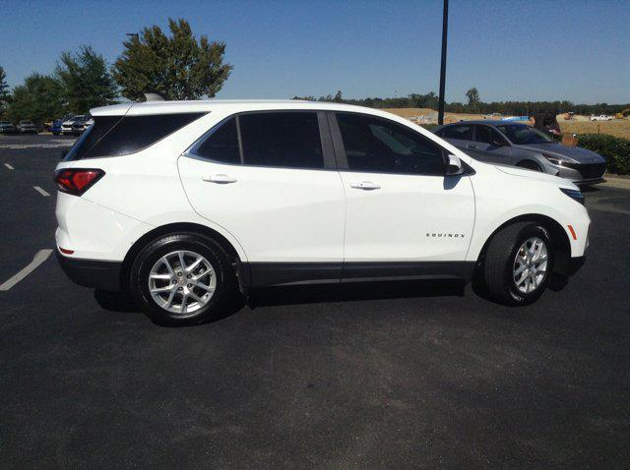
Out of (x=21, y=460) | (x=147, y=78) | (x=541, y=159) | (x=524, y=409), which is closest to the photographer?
(x=21, y=460)

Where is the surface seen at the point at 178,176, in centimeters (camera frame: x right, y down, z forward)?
(-104, -45, 400)

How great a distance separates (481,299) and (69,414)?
3.59m

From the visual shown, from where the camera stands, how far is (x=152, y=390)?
3242 mm

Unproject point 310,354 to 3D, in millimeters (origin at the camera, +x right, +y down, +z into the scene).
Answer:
(-32, 856, 3768)

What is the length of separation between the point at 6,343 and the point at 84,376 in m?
0.93

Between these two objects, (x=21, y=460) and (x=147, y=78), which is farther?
(x=147, y=78)

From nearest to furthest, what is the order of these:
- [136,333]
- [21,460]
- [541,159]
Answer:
1. [21,460]
2. [136,333]
3. [541,159]

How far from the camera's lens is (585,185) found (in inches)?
486

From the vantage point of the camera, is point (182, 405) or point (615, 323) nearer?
point (182, 405)

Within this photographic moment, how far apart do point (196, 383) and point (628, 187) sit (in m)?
13.1

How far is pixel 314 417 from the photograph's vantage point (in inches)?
116

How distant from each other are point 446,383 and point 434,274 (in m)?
1.38

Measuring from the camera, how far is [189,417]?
2.95 metres

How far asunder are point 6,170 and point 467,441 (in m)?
18.4

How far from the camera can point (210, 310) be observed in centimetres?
424

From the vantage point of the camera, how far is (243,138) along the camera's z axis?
4.19 m

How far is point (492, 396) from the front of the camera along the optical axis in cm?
318

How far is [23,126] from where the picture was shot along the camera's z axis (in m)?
60.4

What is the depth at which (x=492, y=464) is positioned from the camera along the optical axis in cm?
255

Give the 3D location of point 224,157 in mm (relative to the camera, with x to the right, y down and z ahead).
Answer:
(-705, -605, 4121)

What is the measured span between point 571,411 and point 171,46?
44.4 meters

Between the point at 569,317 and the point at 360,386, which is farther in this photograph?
the point at 569,317
